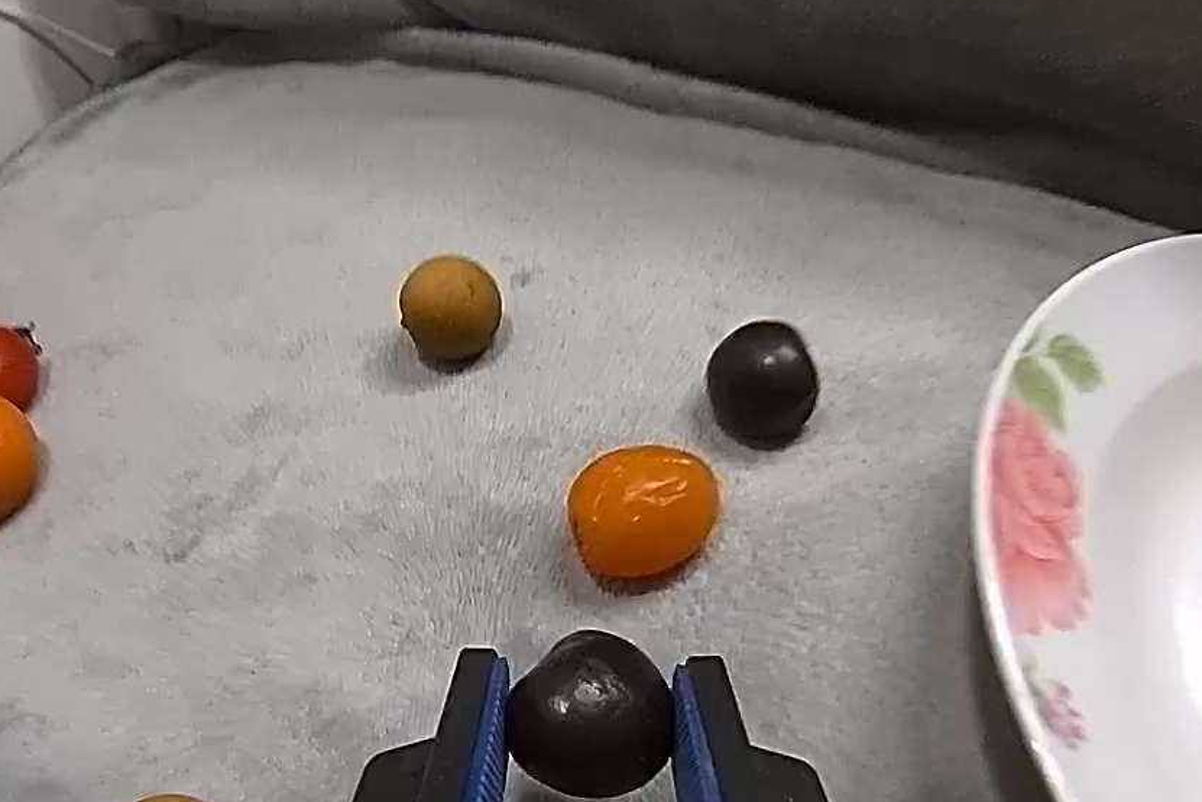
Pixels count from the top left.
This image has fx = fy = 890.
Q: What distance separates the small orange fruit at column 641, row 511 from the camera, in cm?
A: 15.7 cm
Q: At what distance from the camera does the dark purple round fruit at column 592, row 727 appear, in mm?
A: 114 mm
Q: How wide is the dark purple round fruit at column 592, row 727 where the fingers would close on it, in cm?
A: 2.3 cm
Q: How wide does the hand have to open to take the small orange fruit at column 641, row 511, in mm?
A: 27 mm
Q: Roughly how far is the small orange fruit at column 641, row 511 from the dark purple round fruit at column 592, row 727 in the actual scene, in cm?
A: 5.2 cm
